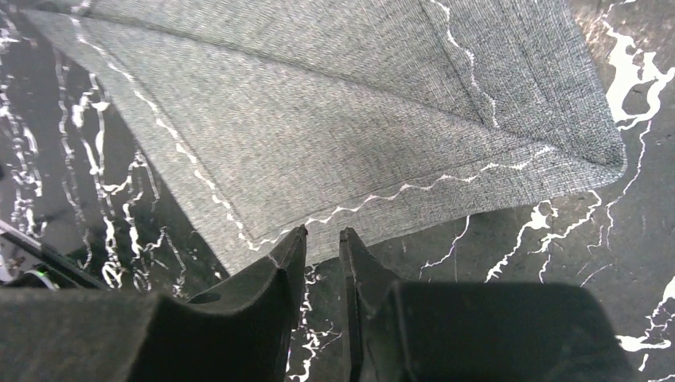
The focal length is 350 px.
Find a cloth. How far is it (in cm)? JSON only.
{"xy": [385, 117], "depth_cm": 18.3}
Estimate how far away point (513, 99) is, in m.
0.158
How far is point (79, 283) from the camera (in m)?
0.389
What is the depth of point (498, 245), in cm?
18.5
